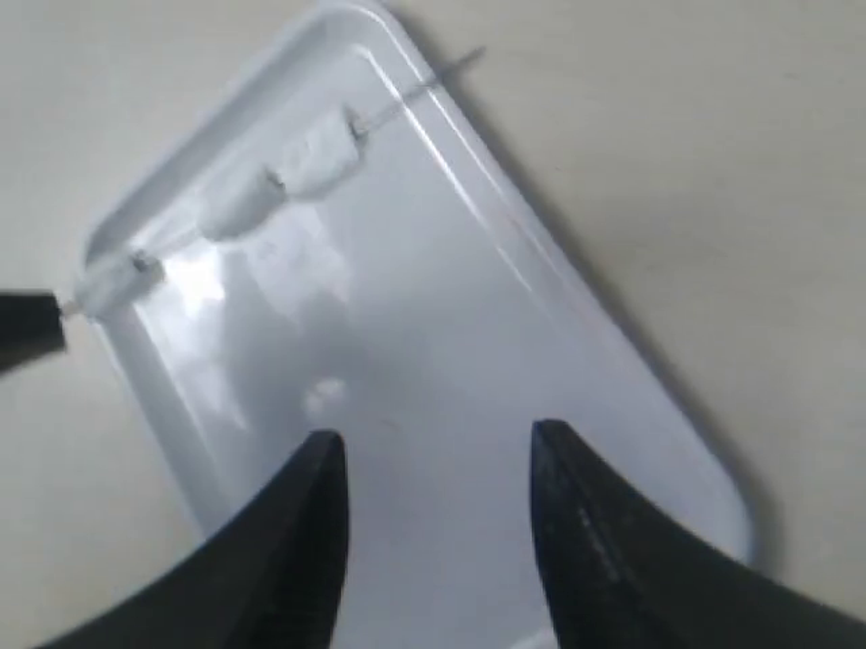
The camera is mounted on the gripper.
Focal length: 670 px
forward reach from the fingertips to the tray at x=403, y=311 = 154 millimetres
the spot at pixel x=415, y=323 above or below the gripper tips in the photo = above
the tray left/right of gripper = left
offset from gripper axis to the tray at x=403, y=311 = 11 millimetres to the left, 28 millimetres down
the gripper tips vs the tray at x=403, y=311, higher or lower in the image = lower
